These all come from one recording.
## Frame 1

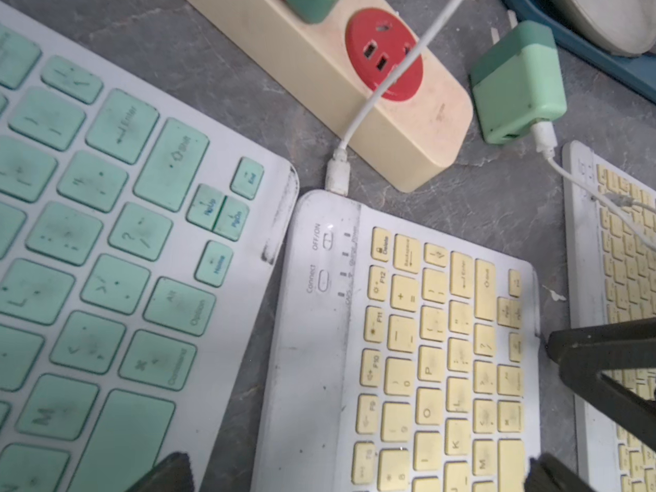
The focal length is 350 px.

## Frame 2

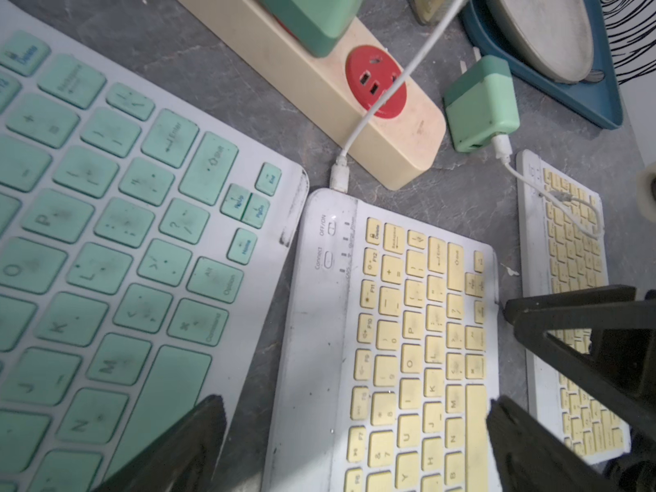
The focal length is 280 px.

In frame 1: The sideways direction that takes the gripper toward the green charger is right.
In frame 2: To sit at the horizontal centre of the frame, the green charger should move left.
